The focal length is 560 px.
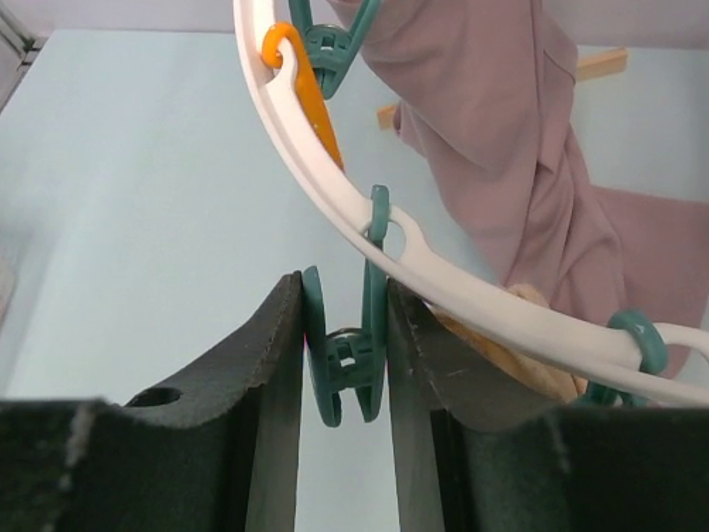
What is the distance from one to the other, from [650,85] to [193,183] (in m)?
0.449

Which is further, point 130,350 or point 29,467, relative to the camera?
point 130,350

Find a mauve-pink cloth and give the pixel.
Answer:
(480, 81)

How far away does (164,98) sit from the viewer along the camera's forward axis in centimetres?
64.5

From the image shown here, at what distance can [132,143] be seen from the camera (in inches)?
24.30

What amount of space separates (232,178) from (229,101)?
0.367 feet

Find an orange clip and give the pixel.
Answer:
(313,101)

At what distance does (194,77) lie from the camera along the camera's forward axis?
654mm

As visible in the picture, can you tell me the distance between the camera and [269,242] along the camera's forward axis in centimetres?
51.9

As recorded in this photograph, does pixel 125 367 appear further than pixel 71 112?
No

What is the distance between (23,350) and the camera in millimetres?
502

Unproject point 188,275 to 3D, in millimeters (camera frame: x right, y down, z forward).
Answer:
(-154, 12, 514)

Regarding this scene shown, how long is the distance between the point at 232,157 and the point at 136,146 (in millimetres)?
118

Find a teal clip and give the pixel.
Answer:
(353,364)

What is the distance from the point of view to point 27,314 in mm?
520

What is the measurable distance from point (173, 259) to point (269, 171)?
12.7cm

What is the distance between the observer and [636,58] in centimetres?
55.6

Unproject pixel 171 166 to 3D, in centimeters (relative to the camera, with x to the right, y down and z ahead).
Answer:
(-19.3, -10.1, 58.9)

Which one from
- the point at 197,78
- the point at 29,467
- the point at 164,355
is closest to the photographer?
the point at 29,467

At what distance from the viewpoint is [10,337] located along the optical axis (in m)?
0.511

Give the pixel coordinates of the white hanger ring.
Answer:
(310, 166)
